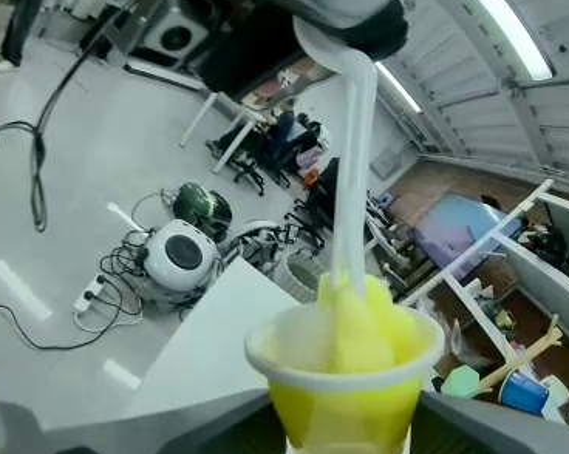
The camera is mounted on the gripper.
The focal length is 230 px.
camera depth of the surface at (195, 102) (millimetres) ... 4090
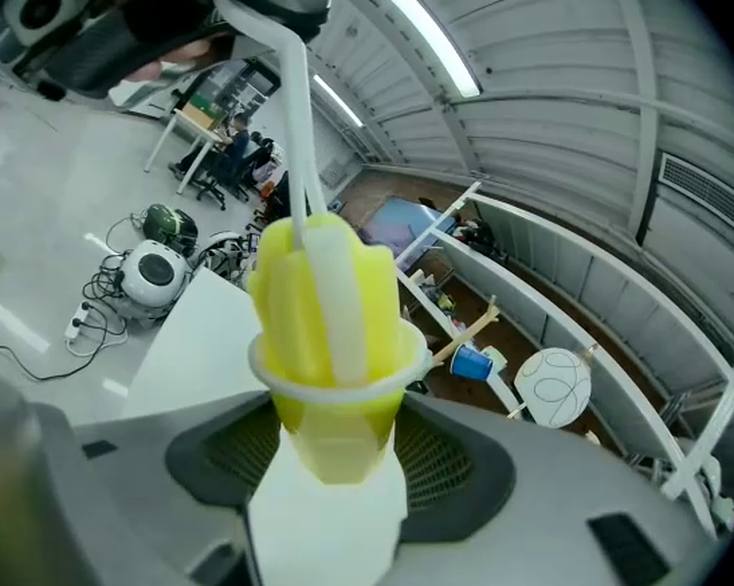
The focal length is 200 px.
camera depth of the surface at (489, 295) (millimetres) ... 1594
